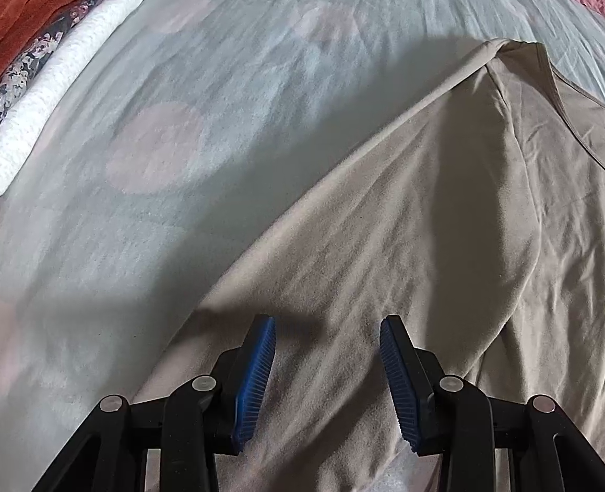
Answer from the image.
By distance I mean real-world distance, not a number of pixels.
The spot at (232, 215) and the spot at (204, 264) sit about 1.1 inches from each other.
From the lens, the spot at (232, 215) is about 6.4 inches away.
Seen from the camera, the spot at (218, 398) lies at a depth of 3.0 inches.
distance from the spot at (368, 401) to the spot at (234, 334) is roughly 2.6 inches
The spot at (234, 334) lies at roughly 5.5 inches from the camera.
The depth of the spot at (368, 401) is 5.0 inches.
